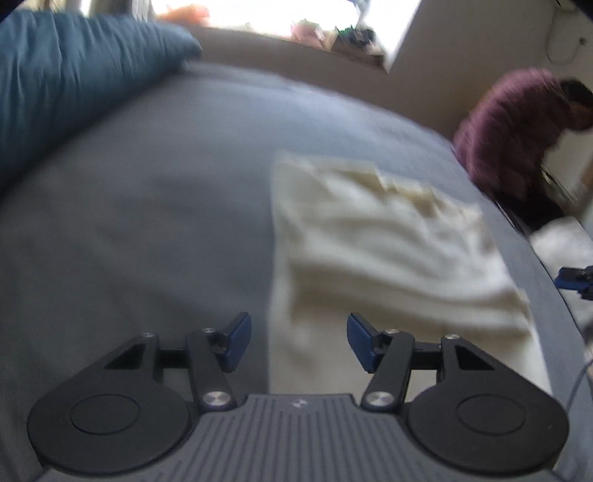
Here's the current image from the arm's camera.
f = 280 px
Prompt: Tell me the distance from the viewpoint to pixel 212,382. Measure in cm.
Response: about 6.8 cm

Prompt: Distance, pixel 437,273 to pixel 405,227 (cm)?
Response: about 8.8 cm

Prompt: What depth does the camera see pixel 405,227 at (cm)?
Response: about 38.9 cm

Prompt: Pixel 446,185 vs pixel 368,343, which is nearer the lens?
Response: pixel 368,343

Prompt: Quick one: pixel 363,294 or pixel 437,273, which is farther out from the camera?
Response: pixel 437,273

